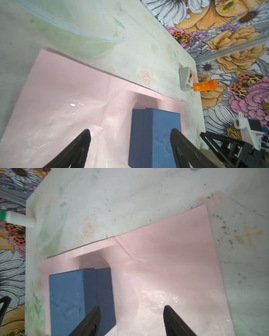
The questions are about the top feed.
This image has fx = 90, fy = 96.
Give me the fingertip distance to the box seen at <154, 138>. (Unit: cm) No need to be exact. The straight-line distance between the gripper tips and the box seen at <154, 138> is 13 centimeters.
